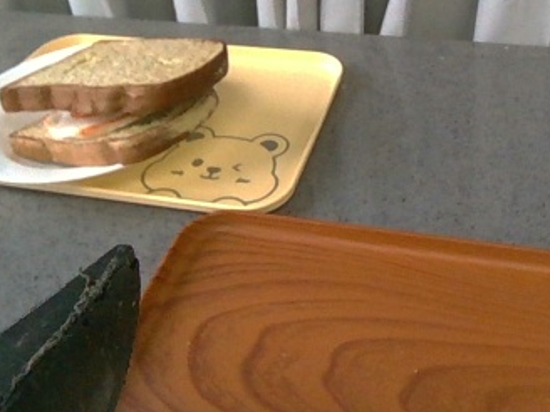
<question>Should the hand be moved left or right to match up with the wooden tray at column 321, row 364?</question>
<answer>left</answer>
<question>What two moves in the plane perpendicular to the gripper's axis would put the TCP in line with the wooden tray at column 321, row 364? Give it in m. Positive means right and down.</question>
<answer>(-0.030, 0.229)</answer>
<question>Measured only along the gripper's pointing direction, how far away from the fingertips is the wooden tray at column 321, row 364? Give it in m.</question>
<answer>0.171</answer>
